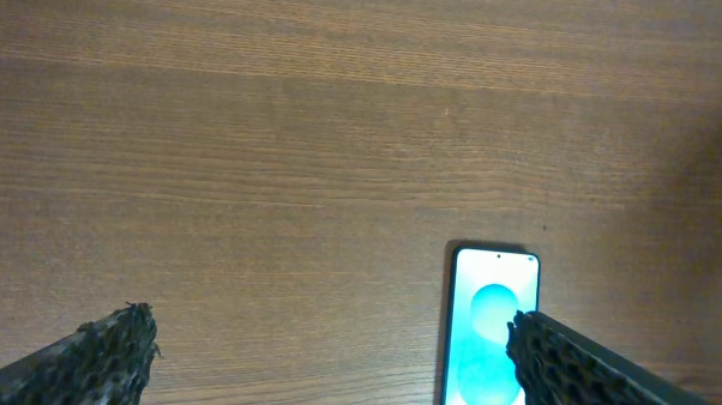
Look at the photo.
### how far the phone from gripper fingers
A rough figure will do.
The fingertips are 10 inches from the phone.

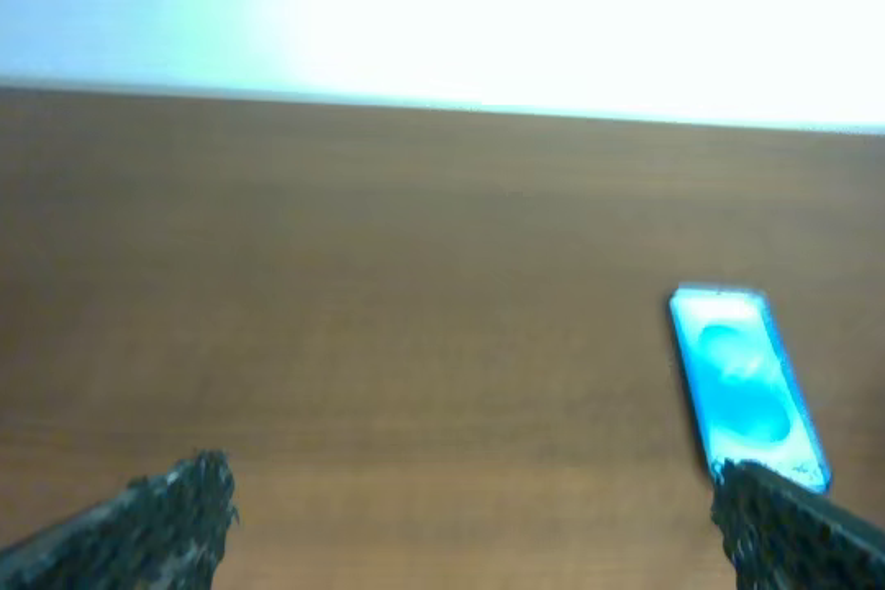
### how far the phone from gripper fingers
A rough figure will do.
The fingertips are 13 inches from the phone.

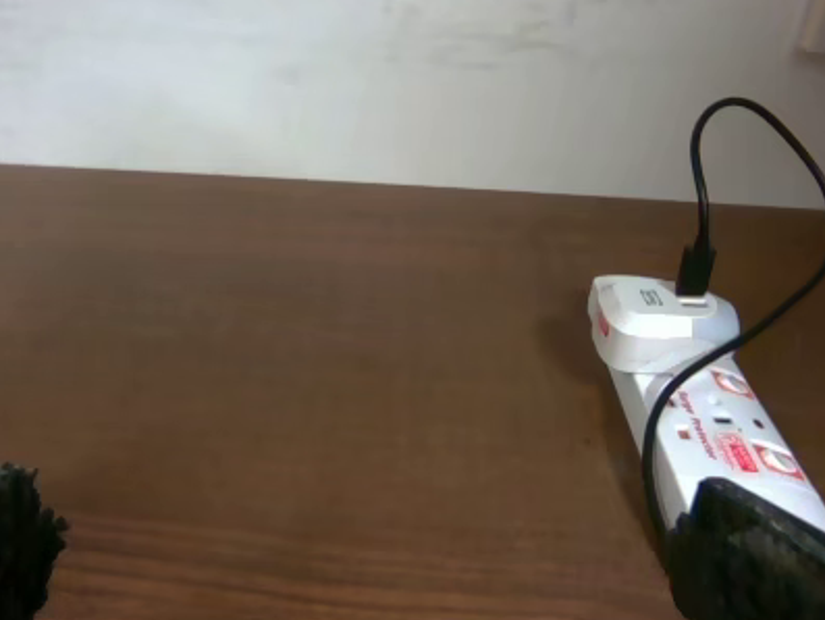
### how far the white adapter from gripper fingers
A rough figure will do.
The fingertips are 11 inches from the white adapter.

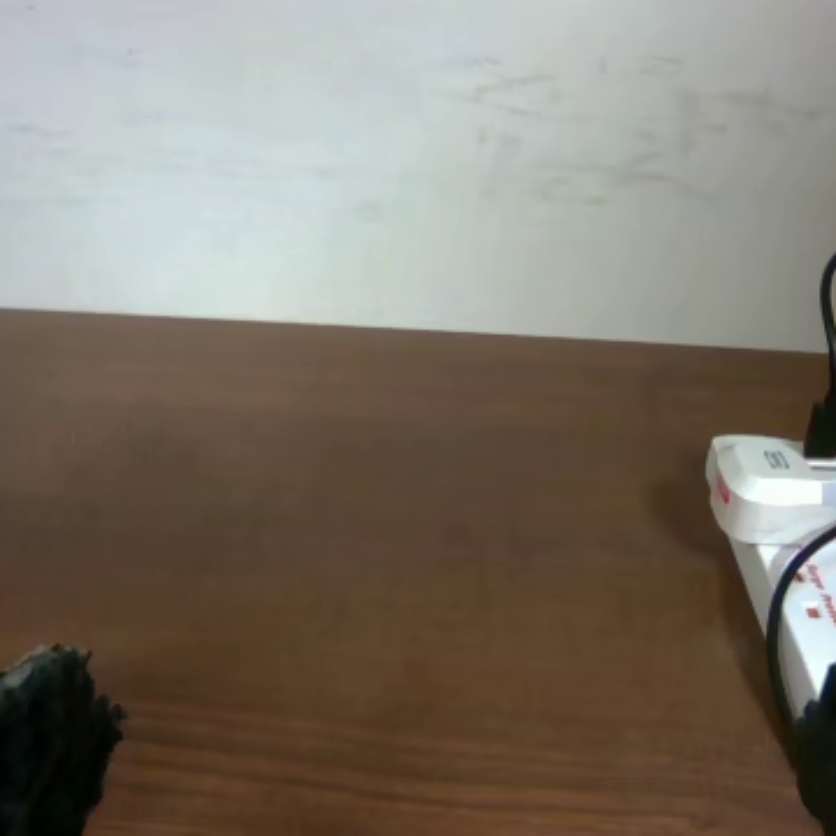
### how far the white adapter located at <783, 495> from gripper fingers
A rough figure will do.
The fingertips are 11 inches from the white adapter located at <783, 495>.

